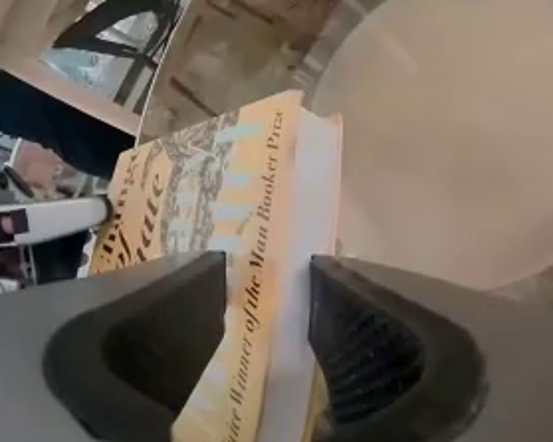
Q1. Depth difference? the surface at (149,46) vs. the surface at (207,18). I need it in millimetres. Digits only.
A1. 545

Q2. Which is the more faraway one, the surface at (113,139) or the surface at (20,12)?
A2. surface at (113,139)

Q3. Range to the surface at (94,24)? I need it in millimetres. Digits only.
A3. 664

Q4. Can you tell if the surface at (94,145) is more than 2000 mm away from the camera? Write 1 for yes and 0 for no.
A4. 0

